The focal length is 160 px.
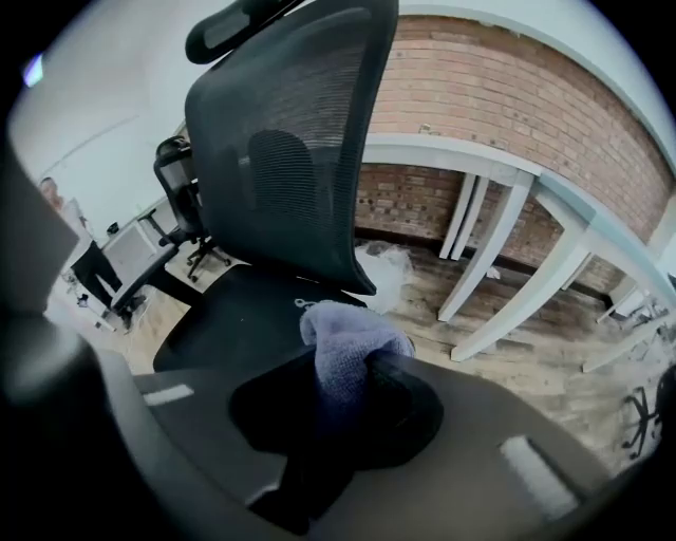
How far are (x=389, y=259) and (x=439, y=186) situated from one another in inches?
20.46

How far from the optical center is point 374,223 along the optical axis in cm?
113.3

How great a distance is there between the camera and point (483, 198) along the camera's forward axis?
0.631 meters

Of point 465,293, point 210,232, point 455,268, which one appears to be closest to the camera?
point 210,232

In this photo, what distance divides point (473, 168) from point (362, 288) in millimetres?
367

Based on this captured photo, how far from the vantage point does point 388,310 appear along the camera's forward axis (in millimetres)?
799

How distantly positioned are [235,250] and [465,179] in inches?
40.78

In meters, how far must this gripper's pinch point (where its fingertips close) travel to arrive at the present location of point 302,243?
0.191

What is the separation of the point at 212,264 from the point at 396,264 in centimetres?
158.5

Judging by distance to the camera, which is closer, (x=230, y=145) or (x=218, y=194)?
(x=230, y=145)

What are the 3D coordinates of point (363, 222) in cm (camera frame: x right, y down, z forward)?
(17.0, -36.6, 116.7)

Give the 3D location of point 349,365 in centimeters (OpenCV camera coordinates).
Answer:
(0.4, 5.3, 8.3)

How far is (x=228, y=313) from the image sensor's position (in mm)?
355

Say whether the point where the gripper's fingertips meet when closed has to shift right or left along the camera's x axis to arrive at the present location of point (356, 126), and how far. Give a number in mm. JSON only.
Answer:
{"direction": "right", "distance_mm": 24}

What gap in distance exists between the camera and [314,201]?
20.7 cm

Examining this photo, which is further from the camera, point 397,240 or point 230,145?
point 397,240

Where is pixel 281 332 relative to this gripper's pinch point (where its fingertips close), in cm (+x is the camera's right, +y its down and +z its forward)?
(-11.6, 7.3, 20.0)

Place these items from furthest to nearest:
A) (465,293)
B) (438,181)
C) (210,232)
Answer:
(438,181) → (465,293) → (210,232)

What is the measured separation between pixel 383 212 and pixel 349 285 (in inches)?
35.50

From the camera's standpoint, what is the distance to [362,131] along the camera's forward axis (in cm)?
14.2

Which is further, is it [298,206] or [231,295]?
[231,295]

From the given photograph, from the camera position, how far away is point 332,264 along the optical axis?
0.258 metres

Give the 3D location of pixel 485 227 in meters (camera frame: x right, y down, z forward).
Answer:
(0.879, -0.265, 0.764)

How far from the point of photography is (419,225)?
3.238ft

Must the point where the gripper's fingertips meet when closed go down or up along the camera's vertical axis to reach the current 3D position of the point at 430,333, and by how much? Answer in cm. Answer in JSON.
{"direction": "down", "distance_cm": 25.0}

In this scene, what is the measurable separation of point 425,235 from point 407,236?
12.5 cm

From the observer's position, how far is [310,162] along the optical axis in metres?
0.180
